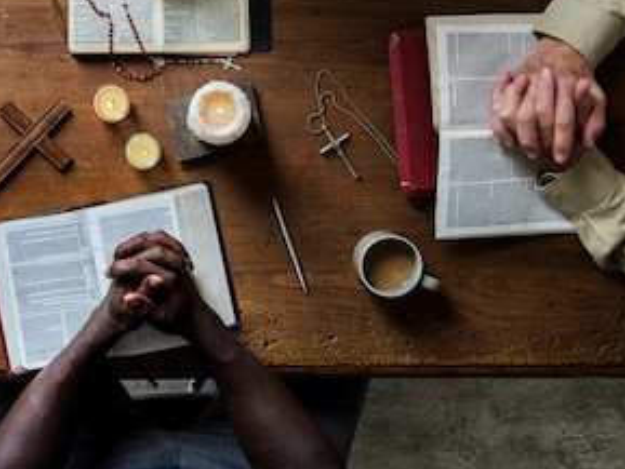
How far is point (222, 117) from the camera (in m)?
1.65
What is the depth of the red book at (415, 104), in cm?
171.5
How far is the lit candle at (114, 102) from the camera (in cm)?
170.8
